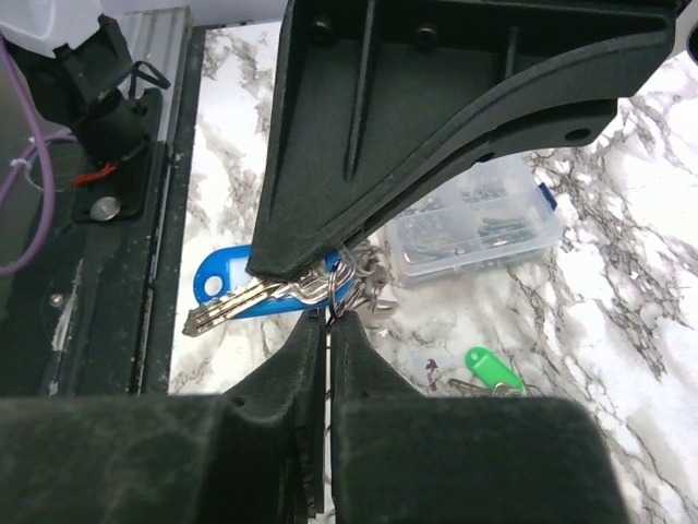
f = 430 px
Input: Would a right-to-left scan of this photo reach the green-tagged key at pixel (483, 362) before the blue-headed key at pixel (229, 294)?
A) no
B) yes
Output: B)
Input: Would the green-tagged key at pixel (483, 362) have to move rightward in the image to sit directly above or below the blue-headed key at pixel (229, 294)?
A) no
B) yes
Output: A)
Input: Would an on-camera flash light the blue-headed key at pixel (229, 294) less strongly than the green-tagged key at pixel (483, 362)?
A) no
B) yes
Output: A)
